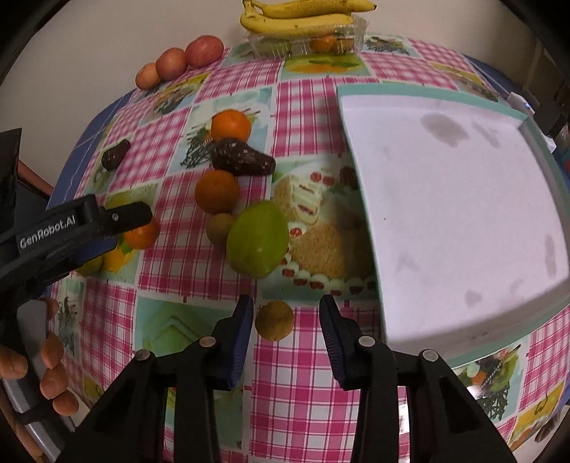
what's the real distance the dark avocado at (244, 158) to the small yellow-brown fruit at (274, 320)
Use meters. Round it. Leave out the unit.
0.12
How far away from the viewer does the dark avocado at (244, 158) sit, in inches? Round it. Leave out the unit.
6
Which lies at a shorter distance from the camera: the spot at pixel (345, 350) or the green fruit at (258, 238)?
spot at pixel (345, 350)
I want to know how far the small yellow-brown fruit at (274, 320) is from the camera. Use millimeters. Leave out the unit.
125
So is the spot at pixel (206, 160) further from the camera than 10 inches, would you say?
nope
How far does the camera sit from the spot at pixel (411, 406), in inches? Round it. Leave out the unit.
2
